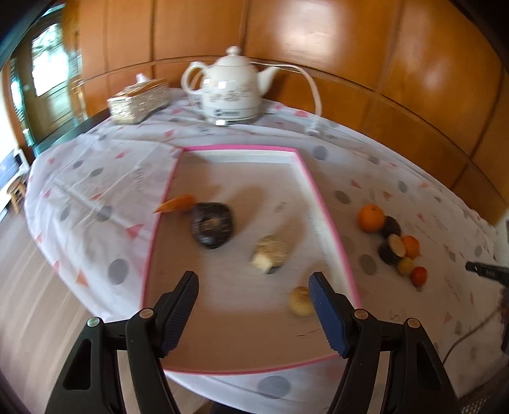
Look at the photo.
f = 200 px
From this photo, how wide is the dark round fruit located at <211, 219>?
Options: 2.5 cm | 4.4 cm | 1.5 cm

4.4 cm

please estimate depth for the pink-rimmed tray
Options: 33.8 cm | 15.6 cm | 10.6 cm | 23.0 cm

15.6 cm

